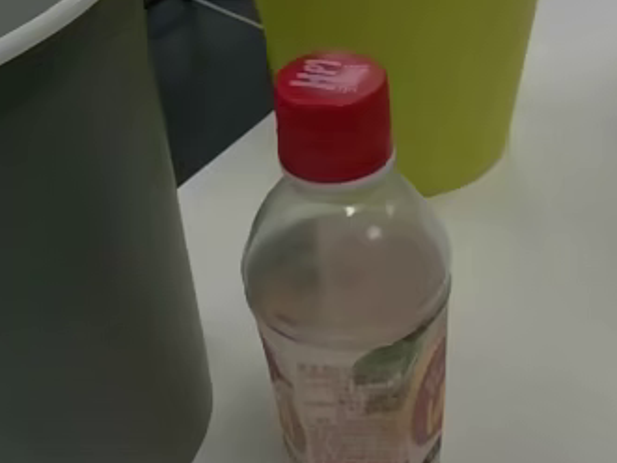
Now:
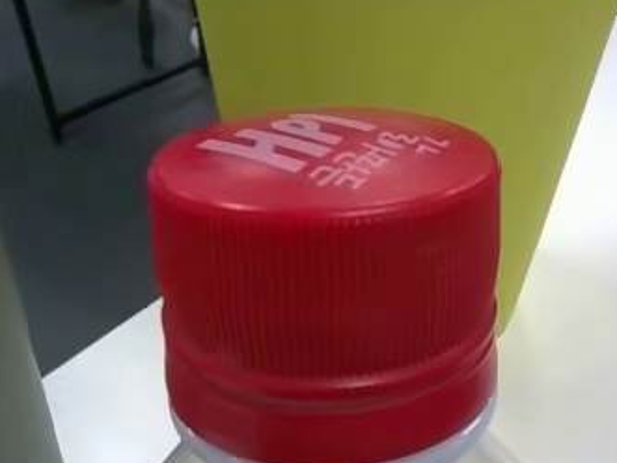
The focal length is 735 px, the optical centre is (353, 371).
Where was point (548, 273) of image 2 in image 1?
[532, 115]
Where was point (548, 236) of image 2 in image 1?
[531, 85]
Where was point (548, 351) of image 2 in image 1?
[536, 174]
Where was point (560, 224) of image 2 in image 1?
[540, 75]
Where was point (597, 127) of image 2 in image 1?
out of view
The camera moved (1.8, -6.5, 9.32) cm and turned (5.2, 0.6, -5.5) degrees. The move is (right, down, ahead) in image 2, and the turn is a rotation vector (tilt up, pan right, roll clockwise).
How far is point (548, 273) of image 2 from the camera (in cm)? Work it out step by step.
Match in image 1: (532, 115)
Lens distortion: small
Corrected for the turn = (532, 115) rotated by (-5.2, -0.6, 5.5) degrees = (539, 205)
Parallax in y = 205 - 273 = -68 px
Pixels from centre = 205 - 371 = -166 px
Depth = (focal length * move down - pixels from centre * move ahead) / parallax = (735 * (-6.5) - (-166) * 9.32) / (-68) = (-4777.5 - (-1547.12)) / (-68) = -3230.38 / (-68) = 47.5 cm
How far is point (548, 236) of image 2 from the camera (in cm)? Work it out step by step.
Match in image 1: (531, 85)
Lens distortion: small
Corrected for the turn = (531, 85) rotated by (-5.2, -0.6, 5.5) degrees = (540, 177)
Parallax in y = 177 - 236 = -59 px
Pixels from centre = 177 - 371 = -194 px
Depth = (focal length * move down - pixels from centre * move ahead) / parallax = (735 * (-6.5) - (-194) * 9.32) / (-59) = (-4777.5 - (-1808.08)) / (-59) = -2969.42 / (-59) = 50.3 cm
